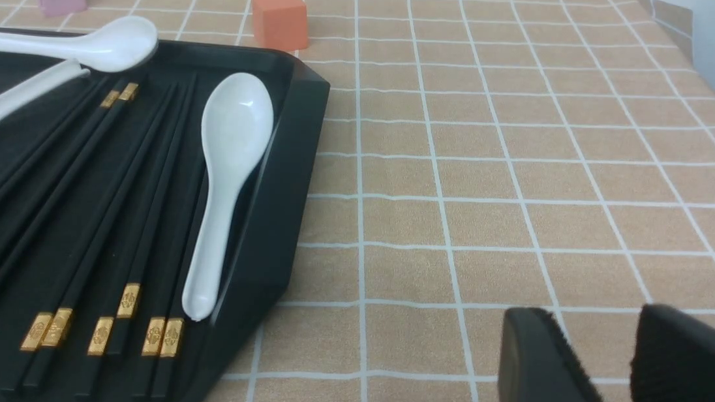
Input: Is the spot at pixel (644, 139) more than 70 cm from where the picture was taken? Answer yes or no.
Output: no
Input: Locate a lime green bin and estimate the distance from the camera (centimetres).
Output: This photo doesn't show any lime green bin.
Input: From where this photo was taken, how far away is the chopsticks located at (140, 246) (centimetres)?
Output: 31.1 cm
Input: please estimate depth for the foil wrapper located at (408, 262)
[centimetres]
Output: No foil wrapper in view, so I can't say.
